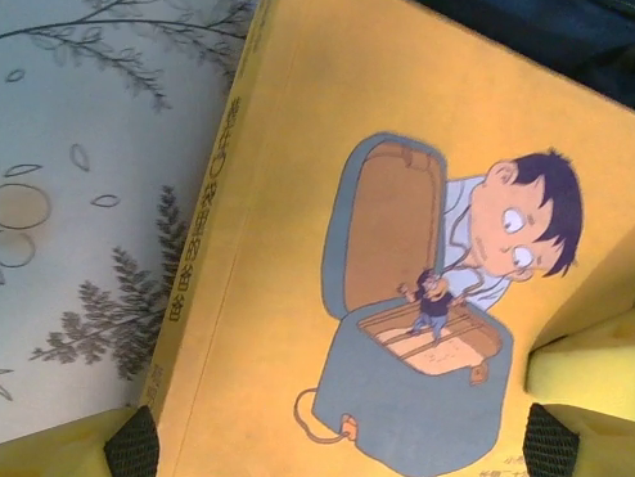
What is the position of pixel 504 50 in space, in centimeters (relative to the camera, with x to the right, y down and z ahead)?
(5.2, -5.2, 13.7)

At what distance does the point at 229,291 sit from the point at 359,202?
4.0 cm

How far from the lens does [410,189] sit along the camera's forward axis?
0.135 meters

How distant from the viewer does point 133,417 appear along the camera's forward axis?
8.5 cm

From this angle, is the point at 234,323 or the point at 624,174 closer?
the point at 234,323

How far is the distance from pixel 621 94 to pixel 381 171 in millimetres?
122

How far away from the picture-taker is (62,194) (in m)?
0.124

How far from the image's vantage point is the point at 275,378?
130 mm

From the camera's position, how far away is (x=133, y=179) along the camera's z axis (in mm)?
134

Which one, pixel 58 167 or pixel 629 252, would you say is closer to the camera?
pixel 58 167

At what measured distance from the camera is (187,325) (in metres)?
0.120

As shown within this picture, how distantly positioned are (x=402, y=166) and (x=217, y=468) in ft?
0.303

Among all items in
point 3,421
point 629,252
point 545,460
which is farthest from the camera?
point 629,252

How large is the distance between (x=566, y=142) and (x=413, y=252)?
6.0 centimetres

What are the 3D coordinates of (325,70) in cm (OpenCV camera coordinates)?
(0.2, -4.1, 12.1)

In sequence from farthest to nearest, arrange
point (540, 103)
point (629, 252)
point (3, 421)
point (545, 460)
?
point (629, 252)
point (540, 103)
point (3, 421)
point (545, 460)

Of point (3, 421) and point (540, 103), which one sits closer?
point (3, 421)

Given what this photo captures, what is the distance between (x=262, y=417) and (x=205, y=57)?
0.100 meters

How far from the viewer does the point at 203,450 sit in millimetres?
126

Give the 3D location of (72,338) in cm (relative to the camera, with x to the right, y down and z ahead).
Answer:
(-6.3, 2.6, 13.0)

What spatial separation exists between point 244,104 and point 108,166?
0.041m

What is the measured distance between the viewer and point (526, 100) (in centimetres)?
14.2

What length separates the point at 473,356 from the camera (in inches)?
5.93
